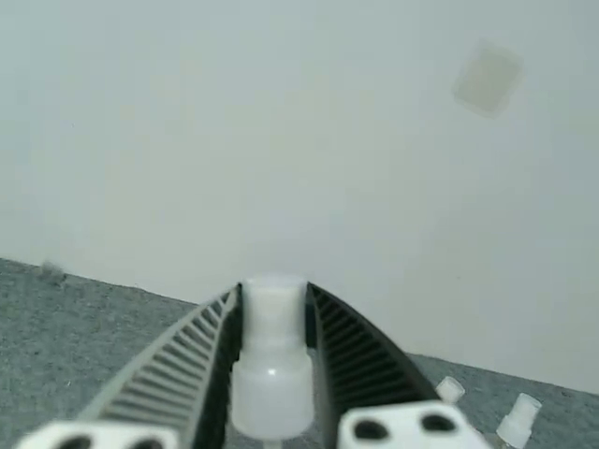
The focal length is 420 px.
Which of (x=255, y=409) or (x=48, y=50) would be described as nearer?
(x=255, y=409)

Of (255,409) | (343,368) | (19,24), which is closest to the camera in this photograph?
(343,368)

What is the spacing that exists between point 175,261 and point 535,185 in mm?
433

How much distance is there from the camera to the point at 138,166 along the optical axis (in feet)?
1.52

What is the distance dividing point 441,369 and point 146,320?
0.37m

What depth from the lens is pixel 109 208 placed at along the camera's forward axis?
18.87 inches

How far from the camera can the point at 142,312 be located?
458 mm

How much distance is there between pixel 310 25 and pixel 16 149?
1.096 feet

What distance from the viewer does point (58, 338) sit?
0.40 meters

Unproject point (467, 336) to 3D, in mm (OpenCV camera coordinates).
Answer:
(228, 146, 572)

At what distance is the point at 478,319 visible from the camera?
561mm

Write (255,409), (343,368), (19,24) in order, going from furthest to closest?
(19,24) → (255,409) → (343,368)

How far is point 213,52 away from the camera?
1.380ft

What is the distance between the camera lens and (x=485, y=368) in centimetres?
59.5

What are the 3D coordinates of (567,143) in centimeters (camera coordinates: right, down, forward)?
(30.1, -9.5, 47.5)

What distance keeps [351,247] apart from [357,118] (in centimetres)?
15.3

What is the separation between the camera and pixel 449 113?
0.46 metres

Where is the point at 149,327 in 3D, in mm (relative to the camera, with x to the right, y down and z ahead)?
(-156, 104, 443)

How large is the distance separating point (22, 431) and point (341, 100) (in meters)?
0.41

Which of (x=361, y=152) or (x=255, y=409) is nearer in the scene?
(x=255, y=409)

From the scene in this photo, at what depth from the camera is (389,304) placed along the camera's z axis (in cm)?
54.6
